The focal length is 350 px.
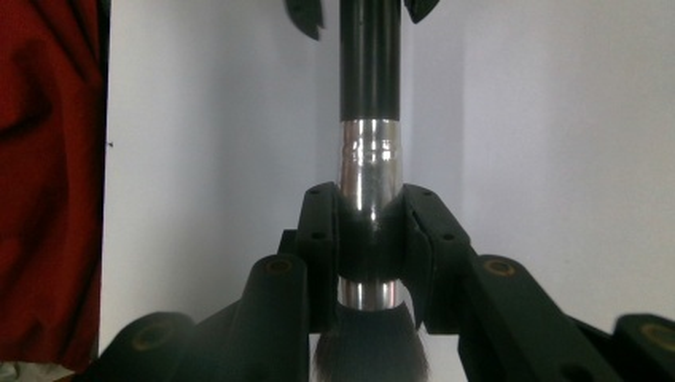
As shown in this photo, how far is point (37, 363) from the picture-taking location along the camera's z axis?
0.234m

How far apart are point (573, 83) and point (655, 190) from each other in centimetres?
5.2

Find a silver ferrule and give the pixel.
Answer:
(370,159)

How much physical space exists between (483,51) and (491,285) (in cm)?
10.7

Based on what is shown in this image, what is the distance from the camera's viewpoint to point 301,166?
14.3 centimetres

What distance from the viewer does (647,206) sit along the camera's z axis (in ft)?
0.437

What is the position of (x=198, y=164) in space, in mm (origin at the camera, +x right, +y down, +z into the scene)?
(-58, -11, 145)

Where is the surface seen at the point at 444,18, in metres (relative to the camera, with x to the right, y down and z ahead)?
(0.043, -0.068, 0.136)

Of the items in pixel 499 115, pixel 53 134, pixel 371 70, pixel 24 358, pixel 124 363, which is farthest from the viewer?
pixel 24 358

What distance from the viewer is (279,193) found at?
0.472ft

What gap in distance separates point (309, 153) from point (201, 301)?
0.079 metres

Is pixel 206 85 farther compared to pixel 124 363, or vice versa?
pixel 206 85

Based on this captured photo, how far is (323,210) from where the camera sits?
8.3cm

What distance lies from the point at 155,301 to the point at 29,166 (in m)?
0.119

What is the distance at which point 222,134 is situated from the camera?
144 millimetres

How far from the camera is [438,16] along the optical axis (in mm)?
136

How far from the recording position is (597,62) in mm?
132

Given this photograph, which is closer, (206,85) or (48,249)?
(206,85)
